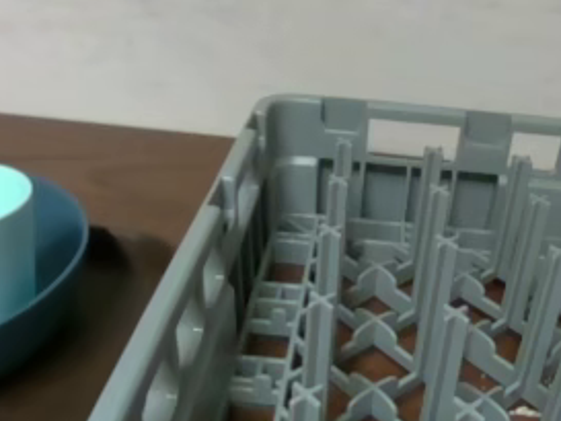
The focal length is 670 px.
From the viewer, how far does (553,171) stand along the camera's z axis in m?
0.424

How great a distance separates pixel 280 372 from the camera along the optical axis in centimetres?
33.4

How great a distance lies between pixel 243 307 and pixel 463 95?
313 millimetres

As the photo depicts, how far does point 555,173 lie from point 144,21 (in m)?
0.365

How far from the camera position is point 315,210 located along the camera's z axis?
457 mm

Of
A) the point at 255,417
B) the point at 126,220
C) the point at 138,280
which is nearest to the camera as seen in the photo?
the point at 255,417

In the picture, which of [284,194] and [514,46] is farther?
[514,46]

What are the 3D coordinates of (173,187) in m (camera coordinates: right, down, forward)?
(-0.081, -0.017, 0.537)

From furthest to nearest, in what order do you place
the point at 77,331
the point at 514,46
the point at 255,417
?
the point at 514,46
the point at 77,331
the point at 255,417

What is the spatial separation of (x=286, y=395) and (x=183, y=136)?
1.163 feet

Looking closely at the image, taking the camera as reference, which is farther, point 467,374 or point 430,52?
point 430,52

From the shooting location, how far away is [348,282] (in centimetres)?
42.1

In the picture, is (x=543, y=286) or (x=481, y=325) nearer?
(x=543, y=286)

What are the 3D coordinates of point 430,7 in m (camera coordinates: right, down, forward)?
(0.123, -0.165, 0.540)

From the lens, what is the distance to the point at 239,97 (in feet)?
1.995

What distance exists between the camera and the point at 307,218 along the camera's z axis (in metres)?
0.458

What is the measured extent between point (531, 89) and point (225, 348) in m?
0.375

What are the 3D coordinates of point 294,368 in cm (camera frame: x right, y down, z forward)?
(0.8, 8.1, 33.8)

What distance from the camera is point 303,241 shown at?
17.56 inches

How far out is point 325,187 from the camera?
45.1 centimetres

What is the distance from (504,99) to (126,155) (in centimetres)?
32.5

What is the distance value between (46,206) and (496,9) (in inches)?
14.53

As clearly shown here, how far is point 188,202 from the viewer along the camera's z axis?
0.517 m
